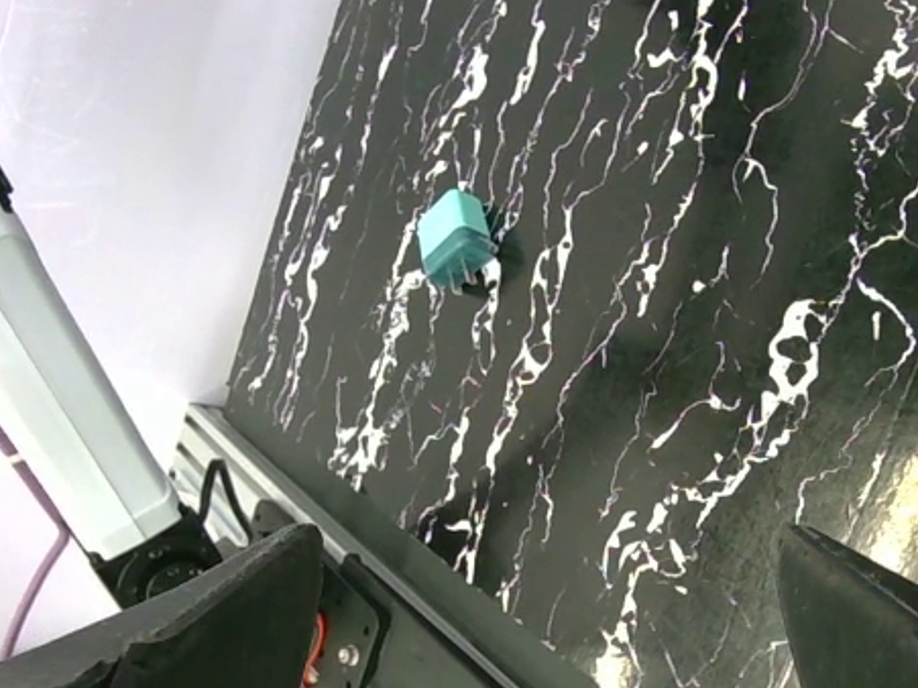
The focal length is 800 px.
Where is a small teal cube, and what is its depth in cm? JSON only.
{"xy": [454, 241], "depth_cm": 47.7}
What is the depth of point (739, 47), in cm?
38.0
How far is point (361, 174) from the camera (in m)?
0.613
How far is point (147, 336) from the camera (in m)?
0.738
